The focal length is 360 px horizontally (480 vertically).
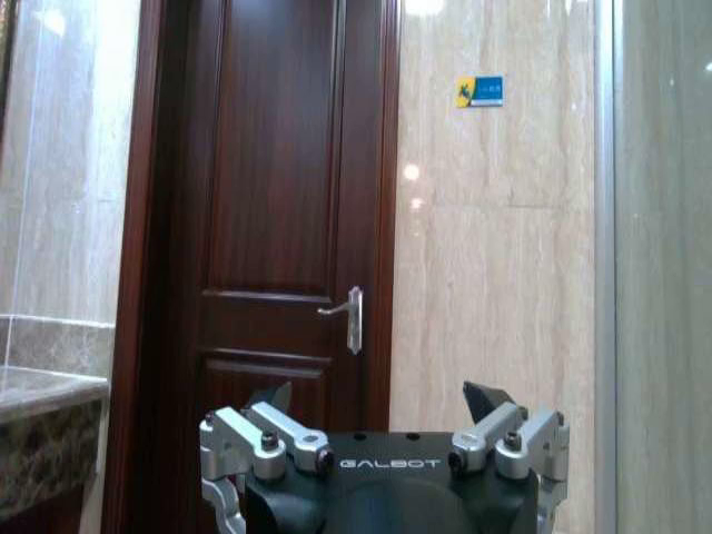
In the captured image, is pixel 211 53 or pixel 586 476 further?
pixel 211 53

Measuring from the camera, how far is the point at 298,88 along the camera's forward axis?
1.173m

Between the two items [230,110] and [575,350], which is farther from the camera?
[230,110]

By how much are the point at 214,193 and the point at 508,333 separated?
94.9cm

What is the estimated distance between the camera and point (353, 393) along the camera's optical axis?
105.7cm

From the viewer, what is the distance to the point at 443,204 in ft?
3.188

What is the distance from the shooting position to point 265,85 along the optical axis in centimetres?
119.2

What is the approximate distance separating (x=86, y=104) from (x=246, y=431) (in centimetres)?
140.5

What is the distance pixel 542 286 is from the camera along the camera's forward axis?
3.005 feet

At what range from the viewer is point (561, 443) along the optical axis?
0.160m

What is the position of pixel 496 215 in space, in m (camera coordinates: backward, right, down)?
(-0.949, 0.361, -0.112)

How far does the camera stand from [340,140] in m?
1.133

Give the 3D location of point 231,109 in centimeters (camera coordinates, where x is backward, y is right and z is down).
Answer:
(-120.1, -42.4, -40.5)

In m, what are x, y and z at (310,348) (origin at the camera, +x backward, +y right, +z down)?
(-1.086, -0.145, 0.173)

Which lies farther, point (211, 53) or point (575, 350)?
point (211, 53)

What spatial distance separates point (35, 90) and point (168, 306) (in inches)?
27.80

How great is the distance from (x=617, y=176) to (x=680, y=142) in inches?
7.60

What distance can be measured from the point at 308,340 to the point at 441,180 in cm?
51.8

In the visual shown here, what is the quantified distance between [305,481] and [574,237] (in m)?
0.980

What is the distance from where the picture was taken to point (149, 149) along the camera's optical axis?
1102 mm

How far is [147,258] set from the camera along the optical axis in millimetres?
1092
